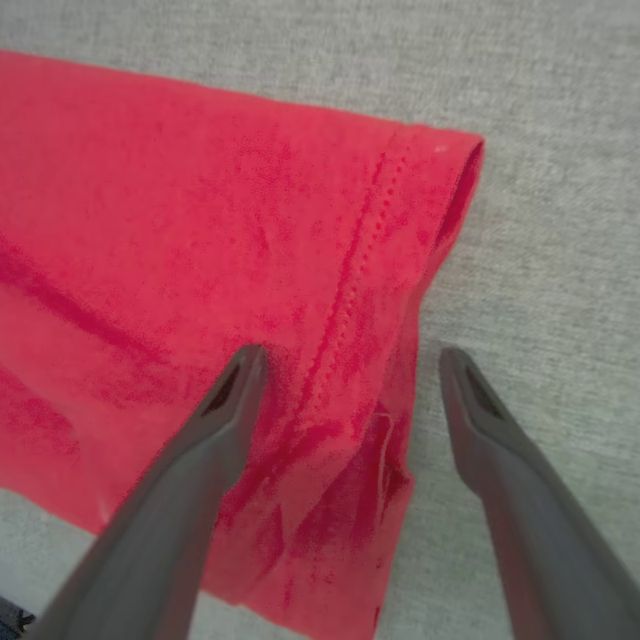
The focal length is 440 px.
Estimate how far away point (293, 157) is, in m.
0.108
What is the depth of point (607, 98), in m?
0.095
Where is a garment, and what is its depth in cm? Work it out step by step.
Pixel: (69, 223)
Edges: (48, 509), (127, 74)
Apparent size = sqrt((127 - 48)^2 + (509 - 74)^2) = 442 px
Actual size ≈ 14.1 cm
Distance from the camera = focal length * actual size / apparent size = 440 * 14.1 / 442 = 14.0 cm
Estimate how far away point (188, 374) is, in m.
0.123
